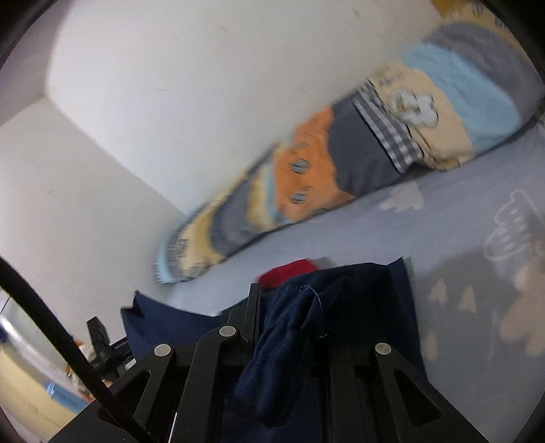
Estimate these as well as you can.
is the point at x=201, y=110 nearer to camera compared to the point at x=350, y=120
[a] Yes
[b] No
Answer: [b] No
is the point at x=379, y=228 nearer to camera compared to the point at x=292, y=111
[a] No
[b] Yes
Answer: [b] Yes
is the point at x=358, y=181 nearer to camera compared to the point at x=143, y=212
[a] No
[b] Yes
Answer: [b] Yes
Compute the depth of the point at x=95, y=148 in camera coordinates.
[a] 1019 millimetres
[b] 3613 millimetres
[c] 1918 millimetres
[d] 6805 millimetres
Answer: [a] 1019 millimetres
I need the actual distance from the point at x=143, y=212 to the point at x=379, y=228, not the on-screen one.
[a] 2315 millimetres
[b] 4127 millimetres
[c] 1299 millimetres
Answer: [c] 1299 millimetres
